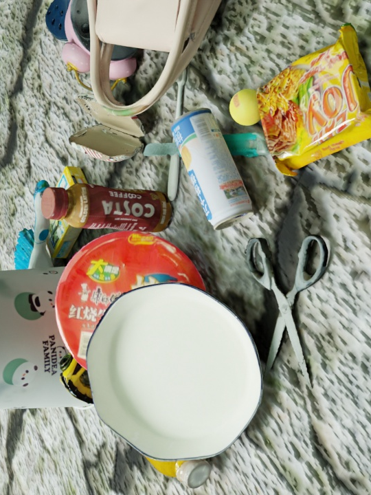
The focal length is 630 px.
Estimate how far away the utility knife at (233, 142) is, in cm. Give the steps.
Opposite edges: (145, 145), (266, 145)
True span across the line of sight ≈ 15.1 cm
Apparent span = 266 − 145 = 121 px
Distance from the camera = focal length × true span ÷ apparent span = 630 × 15.1 ÷ 121 = 78.6 cm
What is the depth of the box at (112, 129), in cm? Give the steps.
Opposite edges: (76, 99), (144, 134)
True span across the line of sight ≈ 11.3 cm
Apparent span = √((144 − 76)² + (134 − 99)²) = 76 px
Distance from the camera = focal length × true span ÷ apparent span = 630 × 11.3 ÷ 76 = 93.7 cm
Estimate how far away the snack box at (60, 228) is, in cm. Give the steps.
Opposite edges: (74, 166), (61, 258)
True span across the line of sight ≈ 15.8 cm
Apparent span = √((74 − 61)² + (258 − 166)²) = 93 px
Distance from the camera = focal length × true span ÷ apparent span = 630 × 15.8 ÷ 93 = 107.0 cm
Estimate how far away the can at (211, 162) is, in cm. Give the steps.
Opposite edges: (188, 112), (235, 222)
True span across the line of sight ≈ 13.8 cm
Apparent span = √((235 − 188)² + (222 − 112)²) = 120 px
Distance from the camera = focal length × true span ÷ apparent span = 630 × 13.8 ÷ 120 = 72.5 cm
